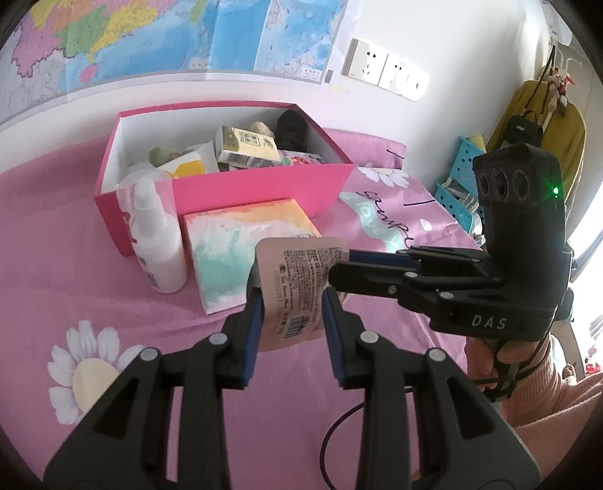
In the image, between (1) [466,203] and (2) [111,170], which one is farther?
(1) [466,203]

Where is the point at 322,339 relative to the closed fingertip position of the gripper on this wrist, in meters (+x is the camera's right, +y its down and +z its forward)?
(0.029, 0.064, 0.077)

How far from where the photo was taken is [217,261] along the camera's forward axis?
0.175 meters

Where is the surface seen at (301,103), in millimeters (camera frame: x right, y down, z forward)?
(16, -248, 382)

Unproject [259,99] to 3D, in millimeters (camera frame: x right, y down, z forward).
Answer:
(-56, -235, 347)

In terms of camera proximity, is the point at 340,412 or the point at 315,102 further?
the point at 315,102

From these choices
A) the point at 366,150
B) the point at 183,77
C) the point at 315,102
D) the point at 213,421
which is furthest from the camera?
the point at 366,150

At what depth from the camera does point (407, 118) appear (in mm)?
496

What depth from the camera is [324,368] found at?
0.615 feet

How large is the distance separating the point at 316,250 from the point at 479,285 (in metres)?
0.097

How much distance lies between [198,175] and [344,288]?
146 mm

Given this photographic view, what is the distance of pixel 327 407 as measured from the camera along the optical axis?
0.527ft

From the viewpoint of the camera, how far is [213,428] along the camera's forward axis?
1.59 inches

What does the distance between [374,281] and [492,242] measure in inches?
4.18

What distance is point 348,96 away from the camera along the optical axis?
1.319 ft

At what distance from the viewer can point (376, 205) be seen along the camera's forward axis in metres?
0.373

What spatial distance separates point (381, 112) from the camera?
0.460m

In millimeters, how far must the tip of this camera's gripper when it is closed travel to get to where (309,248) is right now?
30

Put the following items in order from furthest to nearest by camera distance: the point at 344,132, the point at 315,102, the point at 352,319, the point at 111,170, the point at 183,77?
the point at 344,132, the point at 315,102, the point at 183,77, the point at 111,170, the point at 352,319

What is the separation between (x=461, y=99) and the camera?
501 mm

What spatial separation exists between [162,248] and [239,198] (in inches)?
3.70

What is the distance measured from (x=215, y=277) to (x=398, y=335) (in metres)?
0.204

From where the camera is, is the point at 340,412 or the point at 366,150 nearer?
the point at 340,412

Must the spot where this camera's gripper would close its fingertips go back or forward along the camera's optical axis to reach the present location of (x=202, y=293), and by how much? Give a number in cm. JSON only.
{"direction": "forward", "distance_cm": 3.4}

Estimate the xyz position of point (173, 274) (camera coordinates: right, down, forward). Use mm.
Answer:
(-105, 33, 183)

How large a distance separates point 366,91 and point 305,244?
43.7 cm

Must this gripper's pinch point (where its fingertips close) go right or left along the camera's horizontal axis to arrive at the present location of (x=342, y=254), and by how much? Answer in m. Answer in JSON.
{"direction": "right", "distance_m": 0.030}
